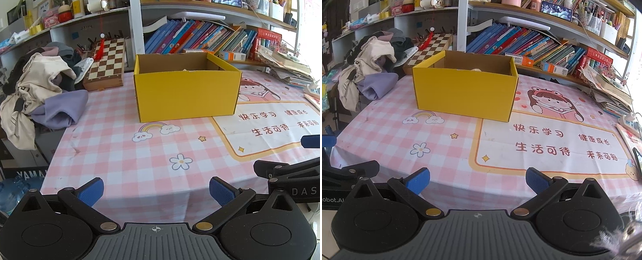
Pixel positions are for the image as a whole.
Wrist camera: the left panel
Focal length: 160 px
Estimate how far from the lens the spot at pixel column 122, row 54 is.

I'd estimate 59.0 cm.

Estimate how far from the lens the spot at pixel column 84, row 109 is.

I'd estimate 44.7 cm.

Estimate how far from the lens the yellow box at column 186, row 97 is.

I'd estimate 34.7 cm.

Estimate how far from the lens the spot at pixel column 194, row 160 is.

I'd estimate 28.2 cm.

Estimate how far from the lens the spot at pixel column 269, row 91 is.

I'd estimate 52.3 cm.

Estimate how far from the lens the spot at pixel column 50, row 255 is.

I'd estimate 3.4 cm.

